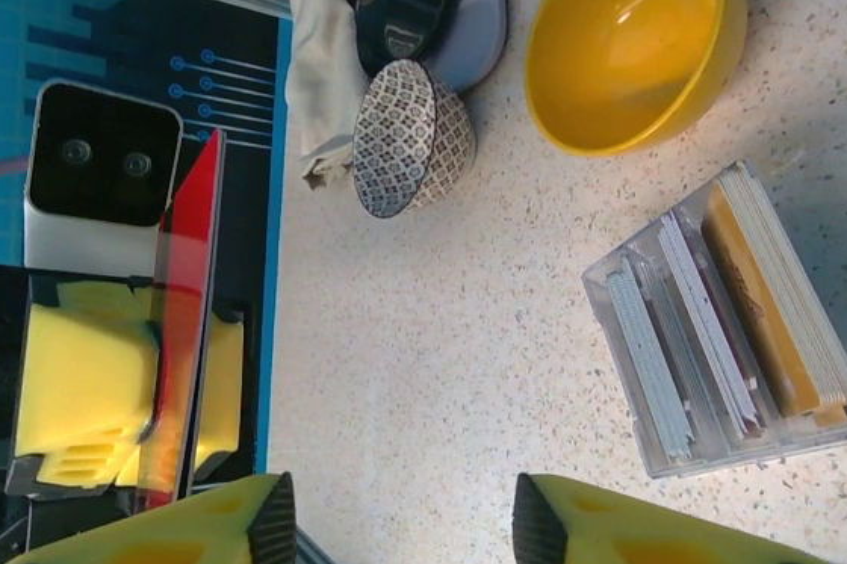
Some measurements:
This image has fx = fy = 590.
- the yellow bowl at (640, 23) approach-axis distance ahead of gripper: 264 mm.
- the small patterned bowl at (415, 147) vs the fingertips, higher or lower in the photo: Higher.
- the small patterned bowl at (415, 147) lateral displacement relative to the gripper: Right 13 mm.
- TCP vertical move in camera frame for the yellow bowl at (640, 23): Up.
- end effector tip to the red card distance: 52 mm.
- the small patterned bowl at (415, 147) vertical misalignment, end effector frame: Down 43 mm.
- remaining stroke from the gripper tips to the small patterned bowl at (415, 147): 417 mm.
